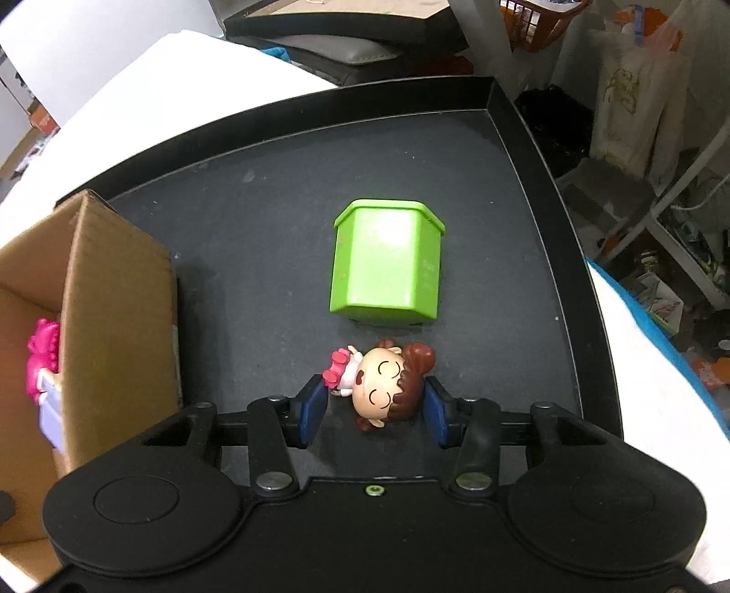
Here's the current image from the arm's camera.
depth from camera for the surface at (86, 340)
1: 10.1 cm
2: 5.4 cm
Answer: 1
Need the closer of the surface at (314, 279) and the surface at (566, 431) to the camera.
1: the surface at (314, 279)
2: the surface at (566, 431)
Answer: 2
If I drew a straight line from the surface at (86, 340) to the surface at (516, 356), how long would it be?
1: 11.0 cm
2: 20.8 cm
Answer: 2
How long would a straight line from the surface at (482, 452) to the surface at (566, 431) be?
1: 2.9 cm
2: 1.6 cm
Answer: 1
What's the extra depth of the surface at (300, 169) beyond the surface at (211, 437)?
1: 6.0 cm
2: 9.2 cm
3: 14.1 cm
4: 21.5 cm
Answer: 3
Where along the depth axis is the surface at (482, 452), counting from the camera?
1: 6.7 cm
2: 9.9 cm
Answer: 1
